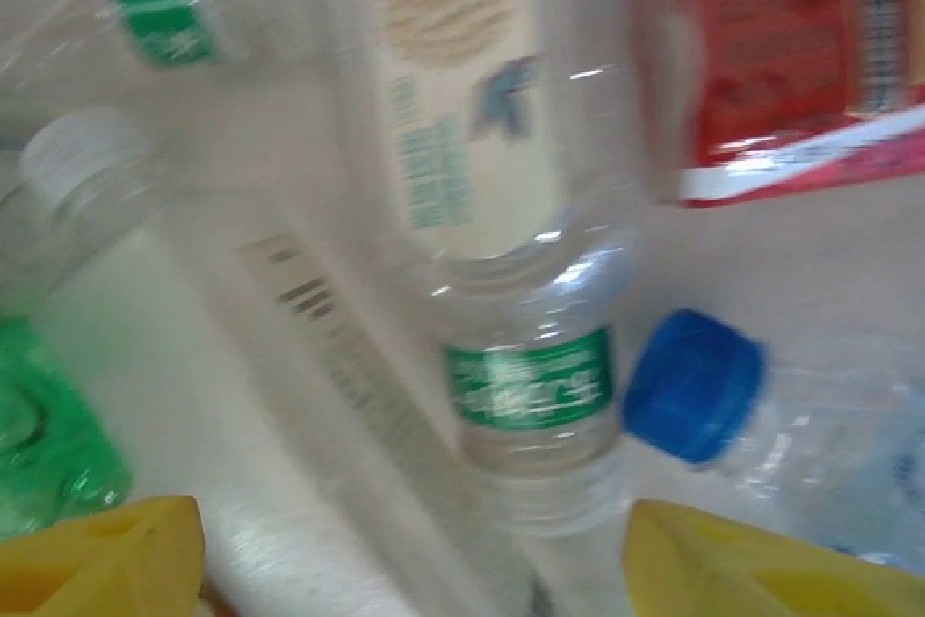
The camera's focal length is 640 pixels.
**Question:** A rope from the camera is just long enough to reach the red pack. Would it reach the green bottle at 2,455 too?
**Answer:** no

**Question:** Would a gripper entering from the left border of the photo reach the red pack sooner than one entering from the right border?
**Answer:** no

**Question:** Would the lens need a longer focus distance for the white cap at 92,140 than for the red pack?
**Answer:** yes

**Question:** Pushing the green bottle at 2,455 away from the red pack: left or right, camera view?
**Answer:** left

**Question:** Which way should a virtual pan shift the view, left or right, so that the green bottle at 2,455 drifts toward the edge?
**Answer:** right

**Question:** If the robot must leave behind whichever item appears nearer the bottom of the photo, which of the green bottle at 2,455 or the red pack does it take?
**Answer:** the red pack

